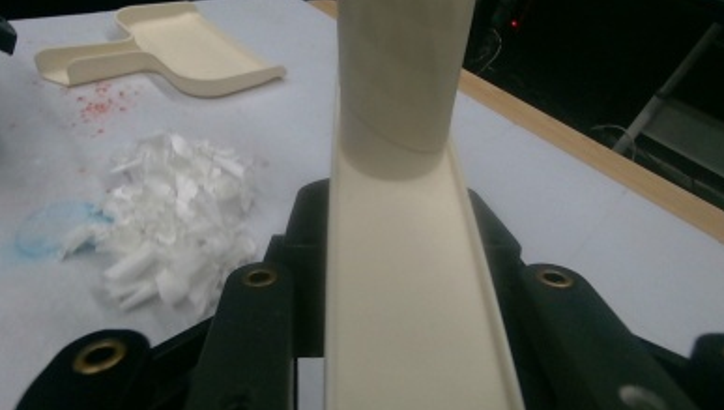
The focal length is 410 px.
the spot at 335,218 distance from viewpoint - 8.6 cm.
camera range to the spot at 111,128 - 30.0 cm.
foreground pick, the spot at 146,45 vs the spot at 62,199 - The spot at 62,199.
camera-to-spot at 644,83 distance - 140.7 cm.
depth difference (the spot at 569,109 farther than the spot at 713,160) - 30.8 cm.
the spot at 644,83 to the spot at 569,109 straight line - 27.7 cm.
